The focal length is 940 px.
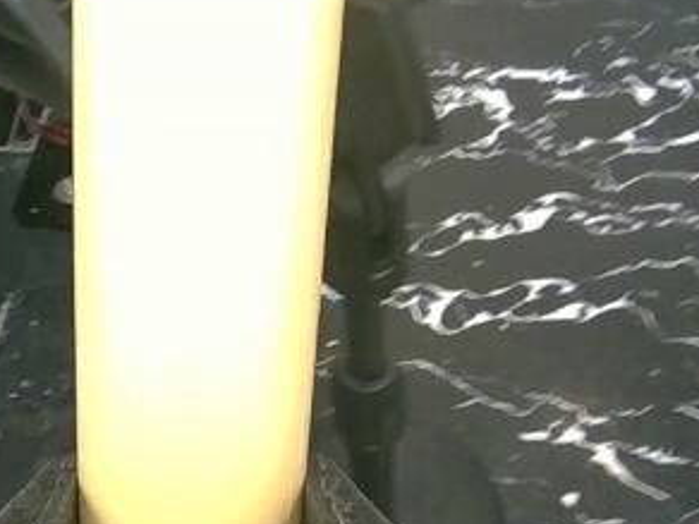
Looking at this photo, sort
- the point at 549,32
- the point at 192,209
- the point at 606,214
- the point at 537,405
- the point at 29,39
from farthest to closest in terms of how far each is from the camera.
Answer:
the point at 549,32 → the point at 606,214 → the point at 537,405 → the point at 29,39 → the point at 192,209

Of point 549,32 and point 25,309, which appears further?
point 549,32

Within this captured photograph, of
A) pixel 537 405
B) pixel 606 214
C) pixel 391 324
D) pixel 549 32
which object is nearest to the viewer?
pixel 537 405

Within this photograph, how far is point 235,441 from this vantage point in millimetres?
115

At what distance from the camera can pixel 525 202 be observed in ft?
1.70

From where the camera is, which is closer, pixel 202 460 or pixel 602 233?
pixel 202 460

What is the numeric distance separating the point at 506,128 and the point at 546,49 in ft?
0.22

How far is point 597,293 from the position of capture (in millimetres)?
483

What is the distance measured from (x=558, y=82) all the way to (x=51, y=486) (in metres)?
0.49

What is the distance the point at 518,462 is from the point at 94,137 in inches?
14.02

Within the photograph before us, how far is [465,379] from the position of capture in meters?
0.46

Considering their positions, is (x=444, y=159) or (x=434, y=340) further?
(x=444, y=159)

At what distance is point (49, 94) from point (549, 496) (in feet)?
0.92

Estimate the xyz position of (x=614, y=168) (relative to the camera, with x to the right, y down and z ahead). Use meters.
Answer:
(0.137, -0.048, 0.529)

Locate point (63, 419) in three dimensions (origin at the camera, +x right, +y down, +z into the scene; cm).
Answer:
(-14.4, 7.9, 45.7)

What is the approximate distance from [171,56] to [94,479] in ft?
0.18

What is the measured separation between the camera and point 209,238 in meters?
0.11

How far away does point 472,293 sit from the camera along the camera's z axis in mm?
486

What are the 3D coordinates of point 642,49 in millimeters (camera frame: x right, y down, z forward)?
(164, -119, 578)

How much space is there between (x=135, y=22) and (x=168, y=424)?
4.7 centimetres

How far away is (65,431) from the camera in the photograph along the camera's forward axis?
1.485 feet

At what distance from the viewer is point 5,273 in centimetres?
51.0

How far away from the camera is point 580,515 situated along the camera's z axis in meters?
0.42
